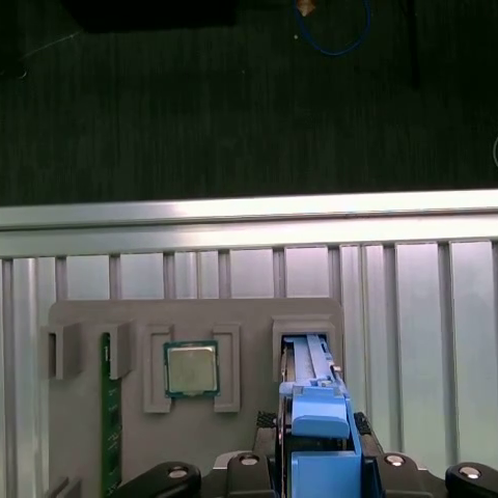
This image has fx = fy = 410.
The z-distance from the camera to the disk is 207 mm.
Edge to edge, the processor chip spans 36 mm.
Seen from the camera, the memory stick lies at a depth of 266 mm.
